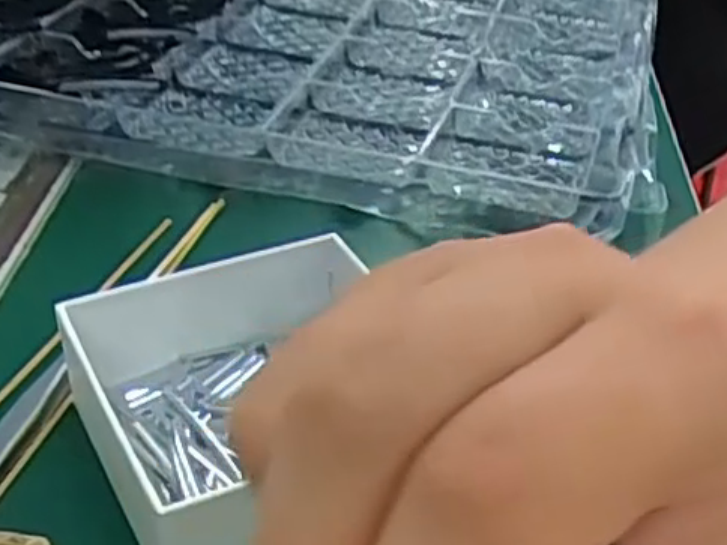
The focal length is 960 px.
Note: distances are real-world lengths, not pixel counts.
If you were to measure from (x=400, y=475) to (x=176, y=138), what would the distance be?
14.17 inches

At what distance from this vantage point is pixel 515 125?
46.9 centimetres

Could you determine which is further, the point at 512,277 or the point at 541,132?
the point at 541,132

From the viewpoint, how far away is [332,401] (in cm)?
10.9

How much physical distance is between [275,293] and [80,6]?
246mm

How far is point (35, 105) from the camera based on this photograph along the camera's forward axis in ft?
1.445

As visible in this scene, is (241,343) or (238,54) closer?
(241,343)

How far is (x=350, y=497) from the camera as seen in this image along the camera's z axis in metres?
0.108

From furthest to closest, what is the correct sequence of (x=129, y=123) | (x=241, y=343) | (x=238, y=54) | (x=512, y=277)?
(x=238, y=54) → (x=129, y=123) → (x=241, y=343) → (x=512, y=277)

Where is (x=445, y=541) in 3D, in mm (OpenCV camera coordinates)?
(9, 29, 101)

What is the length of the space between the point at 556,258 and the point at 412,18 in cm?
46.2

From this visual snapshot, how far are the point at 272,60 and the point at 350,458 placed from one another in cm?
43.2

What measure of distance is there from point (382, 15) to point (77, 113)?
7.78 inches

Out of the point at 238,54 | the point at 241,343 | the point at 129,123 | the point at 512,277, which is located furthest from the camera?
the point at 238,54

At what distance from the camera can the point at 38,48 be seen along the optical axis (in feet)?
1.607

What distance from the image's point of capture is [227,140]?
0.443 meters

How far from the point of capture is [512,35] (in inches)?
21.53

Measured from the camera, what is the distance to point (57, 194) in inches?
17.25

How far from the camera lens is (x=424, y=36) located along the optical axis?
0.552 meters

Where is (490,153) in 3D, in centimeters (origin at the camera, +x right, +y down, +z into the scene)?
(5.8, -5.3, 44.3)

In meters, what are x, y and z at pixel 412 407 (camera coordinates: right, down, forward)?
(0.006, 0.016, 0.110)

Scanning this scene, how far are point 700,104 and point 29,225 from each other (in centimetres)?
85.7

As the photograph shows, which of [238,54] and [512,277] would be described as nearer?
[512,277]
